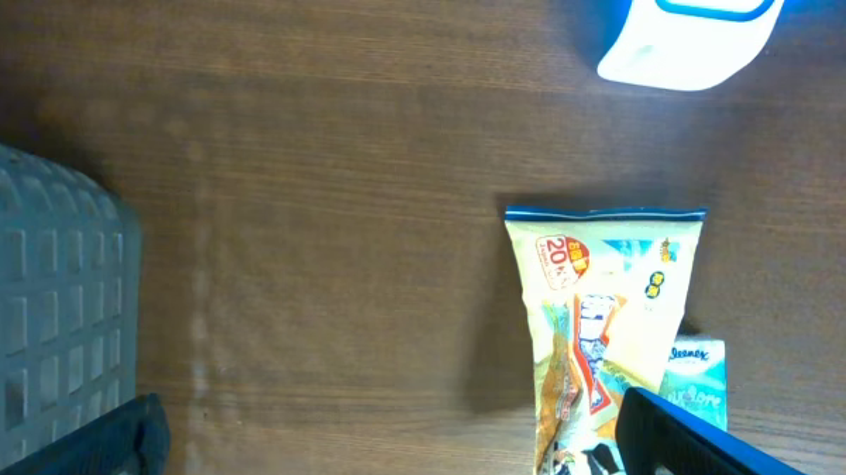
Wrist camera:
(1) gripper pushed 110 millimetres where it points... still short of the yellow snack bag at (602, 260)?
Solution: Yes.
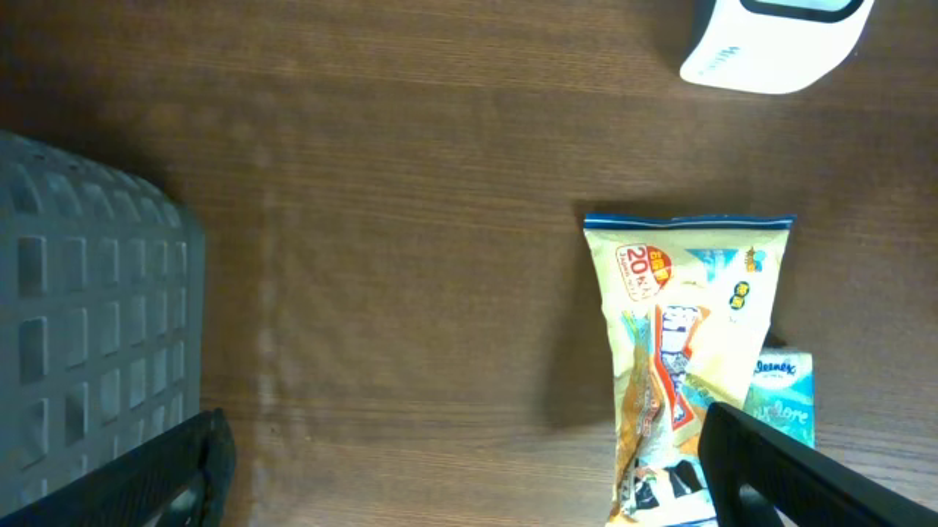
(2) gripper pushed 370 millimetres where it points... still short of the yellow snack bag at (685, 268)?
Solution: No.
